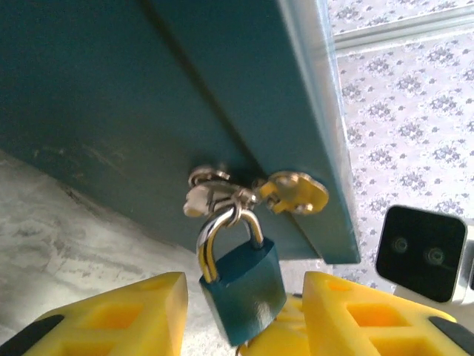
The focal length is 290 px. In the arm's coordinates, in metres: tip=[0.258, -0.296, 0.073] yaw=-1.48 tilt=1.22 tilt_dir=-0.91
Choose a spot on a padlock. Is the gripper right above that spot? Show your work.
Padlock: at (244, 286)
Where the gripper would land: (244, 287)
Error right in the picture ≈ -0.014 m
Error up in the picture ≈ 0.005 m
Picture right, in the arm's axes = (cos(yaw), sin(yaw)) = (cos(-1.48), sin(-1.48)) = (0.091, -0.996)
Picture up, in the arm's axes = (-sin(yaw), cos(yaw)) = (0.996, 0.091)
Move = error right * picture right + error up * picture up = -0.014 * (0.091, -0.996) + 0.005 * (0.996, 0.091) = (0.004, 0.014) m
New position = tip + move = (0.258, -0.296) + (0.004, 0.014) = (0.262, -0.282) m
Length of the move = sqrt(0.004^2 + 0.014^2) = 0.015 m
Lined up (within 0.02 m)? 0.015 < 0.02, so yes
